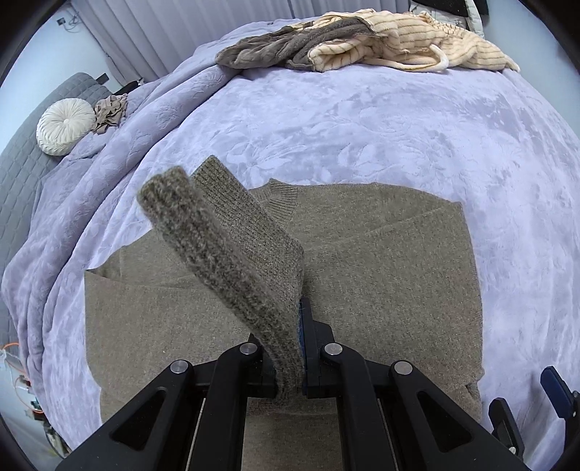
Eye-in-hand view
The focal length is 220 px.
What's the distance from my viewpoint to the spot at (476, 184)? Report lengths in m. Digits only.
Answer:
0.170
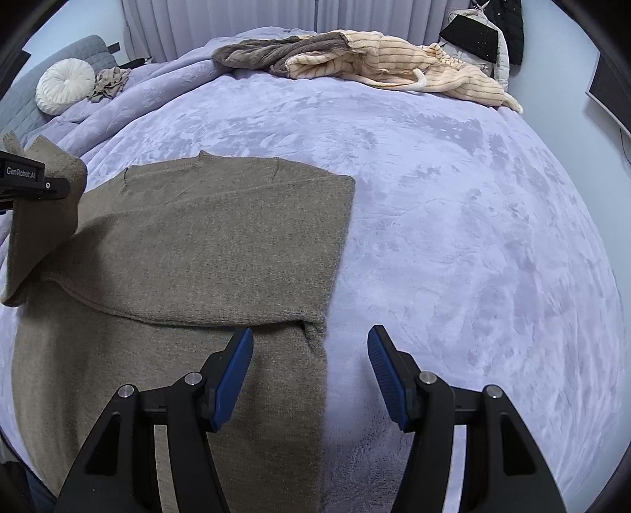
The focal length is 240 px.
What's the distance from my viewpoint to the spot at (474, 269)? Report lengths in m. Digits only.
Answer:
0.182
